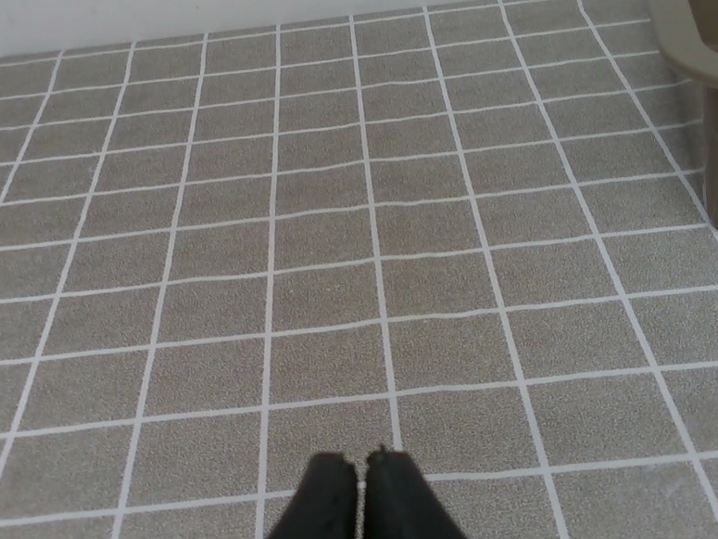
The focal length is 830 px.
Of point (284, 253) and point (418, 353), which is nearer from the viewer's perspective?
point (418, 353)

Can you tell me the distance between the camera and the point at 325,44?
0.55 metres

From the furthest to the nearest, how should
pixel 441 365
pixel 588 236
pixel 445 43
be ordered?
pixel 445 43
pixel 588 236
pixel 441 365

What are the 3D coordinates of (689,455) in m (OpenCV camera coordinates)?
(0.112, 0.063, 0.284)

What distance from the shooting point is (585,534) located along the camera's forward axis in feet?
0.86

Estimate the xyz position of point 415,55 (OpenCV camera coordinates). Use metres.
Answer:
(0.035, -0.132, 0.524)

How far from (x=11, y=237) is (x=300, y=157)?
5.89 inches

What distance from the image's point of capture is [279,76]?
52.0 centimetres

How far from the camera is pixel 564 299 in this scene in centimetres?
34.8

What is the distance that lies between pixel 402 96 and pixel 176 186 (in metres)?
0.14

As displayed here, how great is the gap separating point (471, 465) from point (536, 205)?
15.7cm

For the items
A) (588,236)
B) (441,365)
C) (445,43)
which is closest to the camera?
(441,365)

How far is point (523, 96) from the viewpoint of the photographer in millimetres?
474

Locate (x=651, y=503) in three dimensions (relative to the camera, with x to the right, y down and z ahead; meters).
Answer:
(0.094, 0.075, 0.270)

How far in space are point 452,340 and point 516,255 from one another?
0.06 m

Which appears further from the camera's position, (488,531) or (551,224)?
(551,224)

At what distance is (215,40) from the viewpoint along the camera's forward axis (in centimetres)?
56.8

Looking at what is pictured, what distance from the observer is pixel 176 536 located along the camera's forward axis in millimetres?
269

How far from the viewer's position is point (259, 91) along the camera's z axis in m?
0.51

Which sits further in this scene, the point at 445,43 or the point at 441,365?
the point at 445,43

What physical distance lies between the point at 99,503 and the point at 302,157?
0.22 metres

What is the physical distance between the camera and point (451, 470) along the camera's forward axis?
11.14 inches

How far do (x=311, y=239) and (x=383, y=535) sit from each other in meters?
0.30
